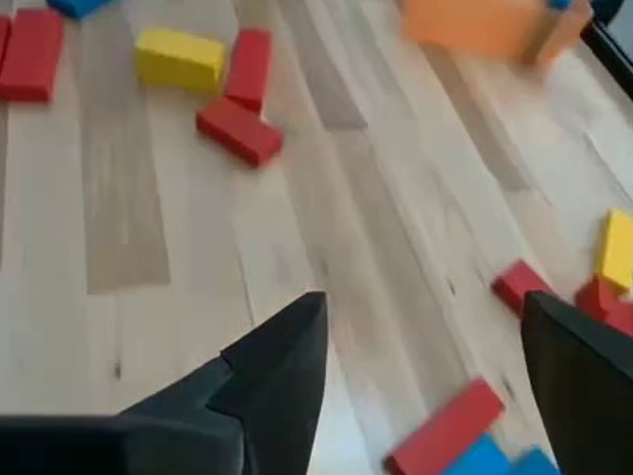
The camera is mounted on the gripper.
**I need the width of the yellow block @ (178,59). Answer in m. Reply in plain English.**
The estimated width of the yellow block @ (178,59) is 0.041 meters.

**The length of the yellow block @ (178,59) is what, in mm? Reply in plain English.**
The span of the yellow block @ (178,59) along its longest direction is 64 millimeters.

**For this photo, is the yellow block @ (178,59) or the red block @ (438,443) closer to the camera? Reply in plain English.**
Looking at the yellow block @ (178,59) and the red block @ (438,443), what sits nearer the lens is the red block.

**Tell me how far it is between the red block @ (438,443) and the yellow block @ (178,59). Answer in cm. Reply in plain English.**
As the crow flies, the red block @ (438,443) to the yellow block @ (178,59) is 32.5 centimeters.

